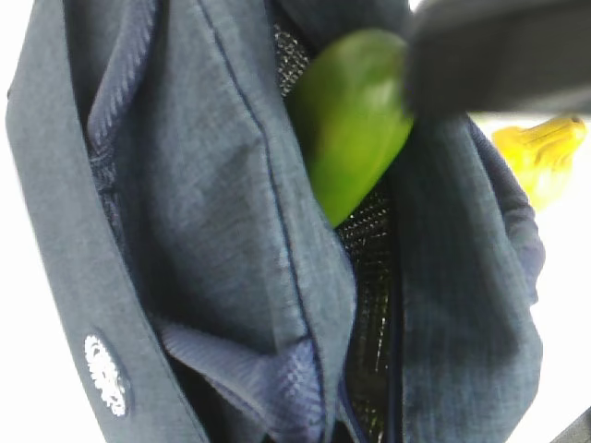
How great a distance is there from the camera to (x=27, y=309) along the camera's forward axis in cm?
26.8

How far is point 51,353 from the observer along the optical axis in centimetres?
27.1

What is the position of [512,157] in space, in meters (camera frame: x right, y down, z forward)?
(0.159, -0.039, 0.338)

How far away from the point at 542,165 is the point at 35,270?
346 mm

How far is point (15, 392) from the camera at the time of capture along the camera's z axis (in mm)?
264

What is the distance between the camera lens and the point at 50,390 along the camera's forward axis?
0.269m

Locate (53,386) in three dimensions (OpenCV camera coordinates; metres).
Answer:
(-0.144, 0.104, 0.269)

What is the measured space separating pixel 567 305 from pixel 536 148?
14.0cm

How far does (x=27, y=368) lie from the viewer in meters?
0.266

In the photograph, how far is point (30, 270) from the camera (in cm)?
26.9

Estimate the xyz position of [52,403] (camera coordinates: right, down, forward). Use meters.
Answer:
(-0.144, 0.114, 0.269)

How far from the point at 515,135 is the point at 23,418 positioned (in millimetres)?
378

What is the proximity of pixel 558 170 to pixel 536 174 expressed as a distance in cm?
1.6

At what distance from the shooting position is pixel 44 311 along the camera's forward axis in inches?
10.64

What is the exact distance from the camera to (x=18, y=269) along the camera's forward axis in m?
0.268

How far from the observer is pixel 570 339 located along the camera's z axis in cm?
37.6
